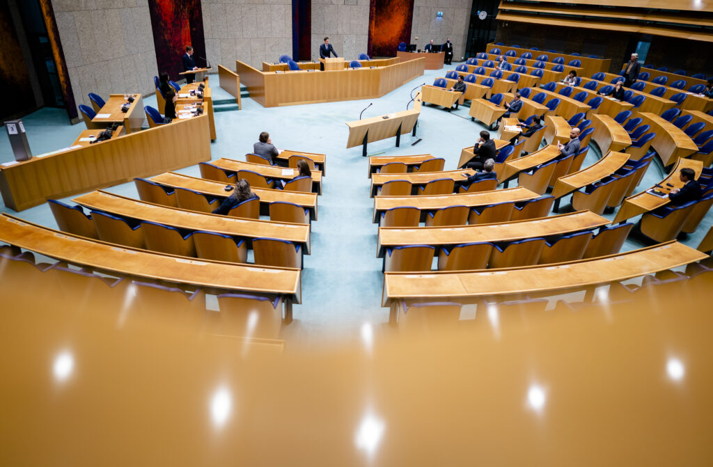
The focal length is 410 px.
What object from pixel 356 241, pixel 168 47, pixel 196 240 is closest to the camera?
pixel 196 240

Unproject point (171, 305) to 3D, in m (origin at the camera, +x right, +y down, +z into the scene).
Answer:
(-1.58, 0.62, 3.51)

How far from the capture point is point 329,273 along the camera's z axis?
5.15m

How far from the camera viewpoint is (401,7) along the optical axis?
2042cm

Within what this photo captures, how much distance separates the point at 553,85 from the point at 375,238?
32.9 ft

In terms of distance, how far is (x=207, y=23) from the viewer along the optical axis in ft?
48.6

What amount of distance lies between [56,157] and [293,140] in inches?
192

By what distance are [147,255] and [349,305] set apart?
218cm

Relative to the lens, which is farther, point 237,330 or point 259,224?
point 259,224

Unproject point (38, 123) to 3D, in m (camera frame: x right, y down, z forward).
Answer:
(-7.55, -2.61, 9.73)

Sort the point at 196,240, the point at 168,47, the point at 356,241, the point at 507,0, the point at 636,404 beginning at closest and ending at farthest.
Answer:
the point at 636,404 < the point at 196,240 < the point at 356,241 < the point at 168,47 < the point at 507,0

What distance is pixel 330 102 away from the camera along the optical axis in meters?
13.5

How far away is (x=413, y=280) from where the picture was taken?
3.98m

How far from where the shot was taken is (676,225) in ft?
18.6

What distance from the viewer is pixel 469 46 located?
73.0 feet

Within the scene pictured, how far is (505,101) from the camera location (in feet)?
38.6

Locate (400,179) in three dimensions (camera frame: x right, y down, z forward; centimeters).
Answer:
(71, -88, 666)

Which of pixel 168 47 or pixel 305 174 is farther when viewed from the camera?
pixel 168 47

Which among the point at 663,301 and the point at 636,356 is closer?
the point at 636,356

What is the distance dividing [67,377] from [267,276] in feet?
11.0

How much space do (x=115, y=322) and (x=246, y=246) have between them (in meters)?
4.55

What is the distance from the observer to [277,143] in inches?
383

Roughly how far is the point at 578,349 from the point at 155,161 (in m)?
8.22
